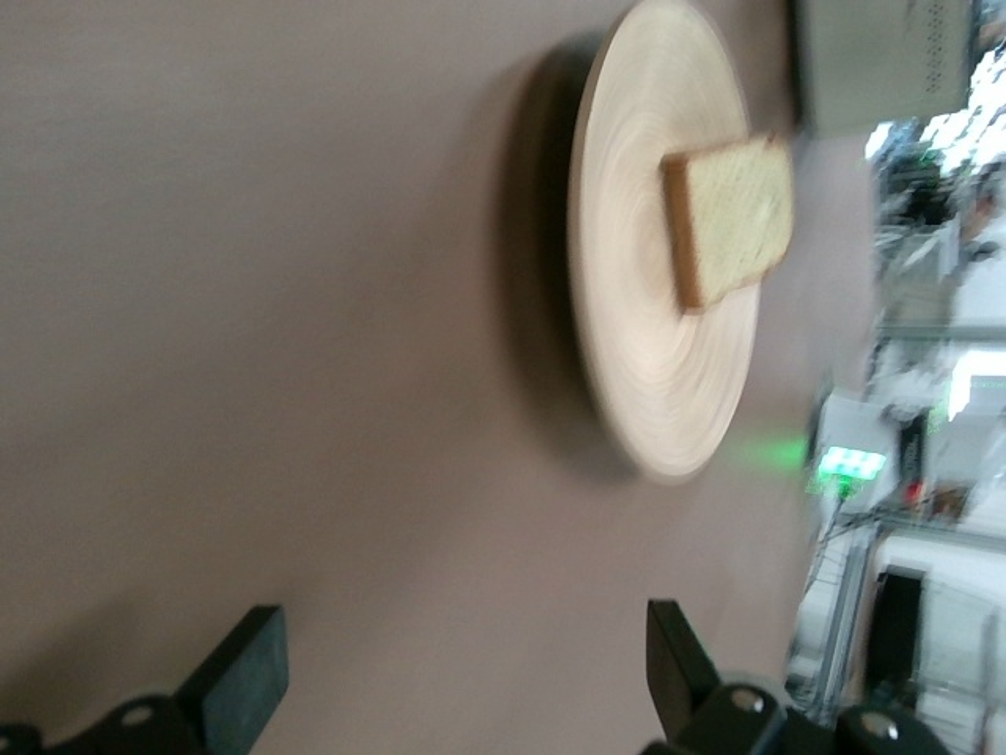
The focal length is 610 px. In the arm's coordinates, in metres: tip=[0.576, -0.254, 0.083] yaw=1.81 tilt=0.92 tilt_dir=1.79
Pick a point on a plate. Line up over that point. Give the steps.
Plate: pixel (627, 299)
Going straight down, the gripper lands at: (292, 549)
Offset right in the image: about 0.219 m
Offset up in the image: about 0.090 m
Image right, in the arm's axes = (cos(yaw), sin(yaw)) = (cos(1.81), sin(1.81)) = (-0.237, 0.972)
Image up, in the arm's axes = (-sin(yaw), cos(yaw)) = (-0.972, -0.237)
Move = offset right * image right + offset up * image up = 0.219 * (-0.237, 0.972) + 0.090 * (-0.972, -0.237) = (-0.139, 0.192) m
Target = tip + move = (0.576, -0.254) + (-0.139, 0.192) = (0.437, -0.062) m
Distance to move = sqrt((-0.139)^2 + 0.192^2) = 0.237 m
Lined up to begin with (within 0.02 m)? 0.237 >= 0.02, so no
